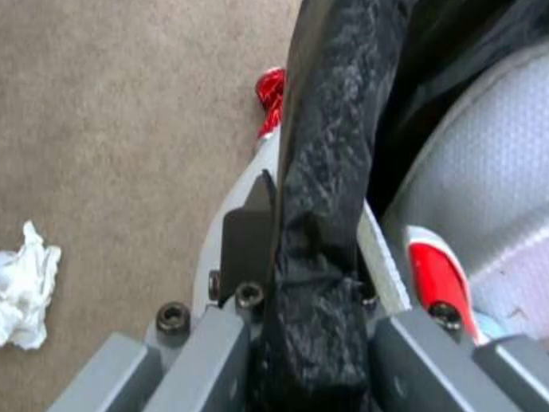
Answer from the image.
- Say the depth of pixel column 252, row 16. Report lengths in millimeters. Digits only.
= 649
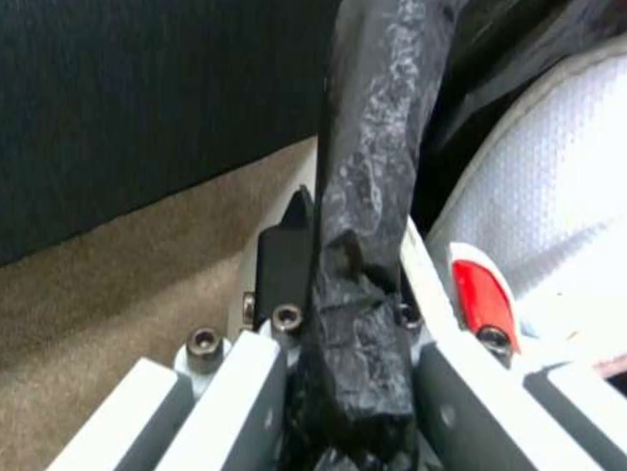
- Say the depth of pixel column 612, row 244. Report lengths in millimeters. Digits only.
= 187
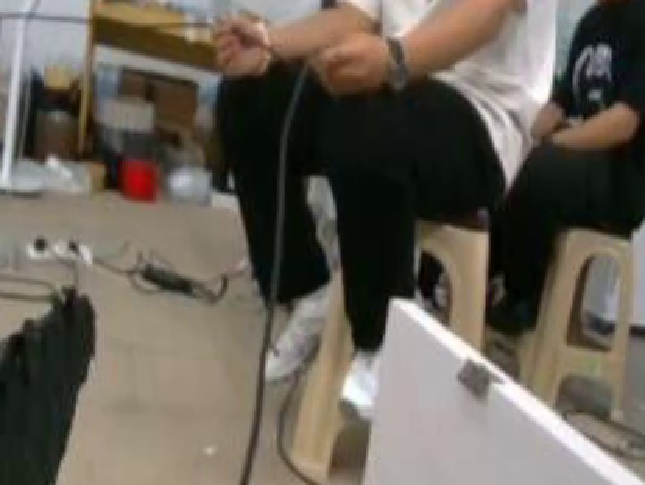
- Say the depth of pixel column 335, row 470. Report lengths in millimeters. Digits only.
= 1506
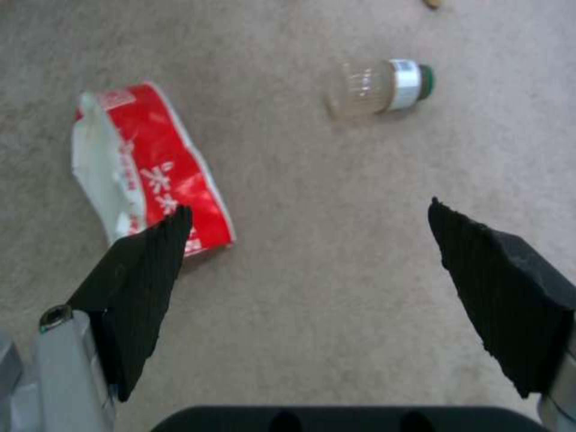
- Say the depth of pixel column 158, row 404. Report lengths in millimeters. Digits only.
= 221
